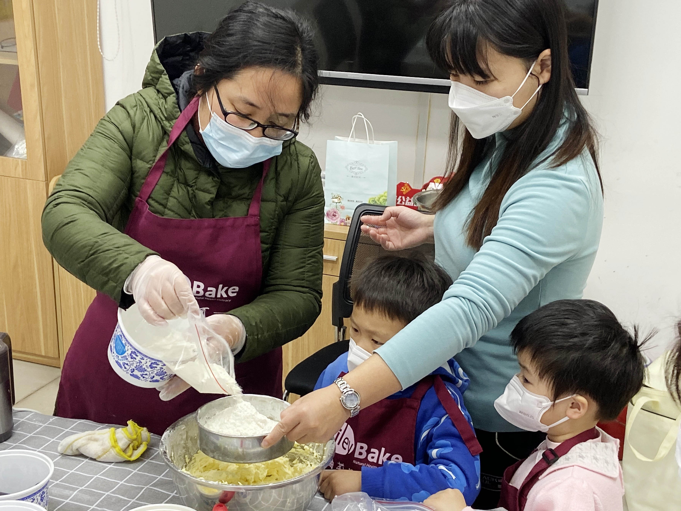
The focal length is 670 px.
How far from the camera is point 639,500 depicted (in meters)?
2.22

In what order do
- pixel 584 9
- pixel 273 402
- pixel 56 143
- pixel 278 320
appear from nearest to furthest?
pixel 273 402
pixel 278 320
pixel 584 9
pixel 56 143

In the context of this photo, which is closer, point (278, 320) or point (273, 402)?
point (273, 402)

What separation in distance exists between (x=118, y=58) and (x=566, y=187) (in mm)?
2574

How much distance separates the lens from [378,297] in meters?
1.31

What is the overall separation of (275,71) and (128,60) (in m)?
2.11

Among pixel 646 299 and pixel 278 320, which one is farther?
pixel 646 299

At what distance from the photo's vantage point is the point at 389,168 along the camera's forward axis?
2.59 metres

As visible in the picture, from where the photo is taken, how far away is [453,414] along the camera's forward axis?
1189 millimetres

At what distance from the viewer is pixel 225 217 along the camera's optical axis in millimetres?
1410

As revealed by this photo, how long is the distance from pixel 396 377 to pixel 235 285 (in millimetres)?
520

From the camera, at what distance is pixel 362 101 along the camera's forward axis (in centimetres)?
279

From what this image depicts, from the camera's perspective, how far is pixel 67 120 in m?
2.95

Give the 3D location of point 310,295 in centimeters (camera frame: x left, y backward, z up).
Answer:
(7, -149, -9)

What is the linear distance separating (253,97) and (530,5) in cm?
51

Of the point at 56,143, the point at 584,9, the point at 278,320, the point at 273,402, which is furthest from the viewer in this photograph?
the point at 56,143

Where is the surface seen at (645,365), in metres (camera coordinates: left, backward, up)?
(-0.56, -1.22, -0.20)

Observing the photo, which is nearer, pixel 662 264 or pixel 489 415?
pixel 489 415

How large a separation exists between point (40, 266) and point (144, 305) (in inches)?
87.6

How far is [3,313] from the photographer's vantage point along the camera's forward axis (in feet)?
10.3

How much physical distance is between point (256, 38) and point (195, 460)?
76 centimetres

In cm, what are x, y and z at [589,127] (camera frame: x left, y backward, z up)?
(-44, -118, 23)

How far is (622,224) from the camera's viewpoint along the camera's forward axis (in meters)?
2.60
